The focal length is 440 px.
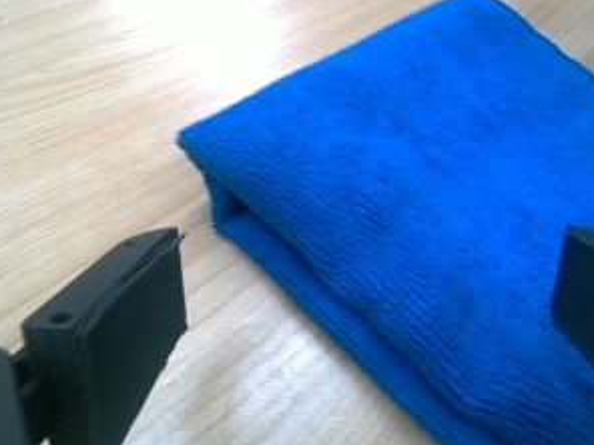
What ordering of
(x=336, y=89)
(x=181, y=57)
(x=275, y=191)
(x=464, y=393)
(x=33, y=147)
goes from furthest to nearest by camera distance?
(x=181, y=57) → (x=33, y=147) → (x=336, y=89) → (x=275, y=191) → (x=464, y=393)

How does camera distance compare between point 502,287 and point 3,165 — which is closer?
point 502,287

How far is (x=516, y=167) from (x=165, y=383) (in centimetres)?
12.9

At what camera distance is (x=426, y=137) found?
144 mm

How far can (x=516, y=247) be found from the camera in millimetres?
114

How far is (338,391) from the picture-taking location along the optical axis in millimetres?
119

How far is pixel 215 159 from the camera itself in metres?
0.13

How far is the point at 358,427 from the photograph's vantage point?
11.3 centimetres

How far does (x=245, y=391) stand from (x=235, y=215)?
0.05 meters

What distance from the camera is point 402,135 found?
5.57 inches

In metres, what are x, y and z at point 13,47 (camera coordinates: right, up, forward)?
(-0.129, 0.080, 0.203)

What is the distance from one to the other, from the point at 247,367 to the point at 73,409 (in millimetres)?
64

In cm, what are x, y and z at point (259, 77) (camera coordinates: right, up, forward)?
(-1.6, 6.4, 19.2)

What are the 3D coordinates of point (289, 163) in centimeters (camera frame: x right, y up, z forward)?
(-0.2, 1.7, 12.5)

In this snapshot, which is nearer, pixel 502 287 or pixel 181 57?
pixel 502 287

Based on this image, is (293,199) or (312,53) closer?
(293,199)

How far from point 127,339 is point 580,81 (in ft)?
0.63

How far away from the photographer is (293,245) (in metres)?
0.12

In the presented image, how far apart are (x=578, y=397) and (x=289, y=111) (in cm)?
10.6

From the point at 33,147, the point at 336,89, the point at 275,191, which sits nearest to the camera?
the point at 275,191

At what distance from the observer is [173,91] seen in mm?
187

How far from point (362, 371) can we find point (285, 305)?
1.17 inches

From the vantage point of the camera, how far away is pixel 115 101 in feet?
0.60
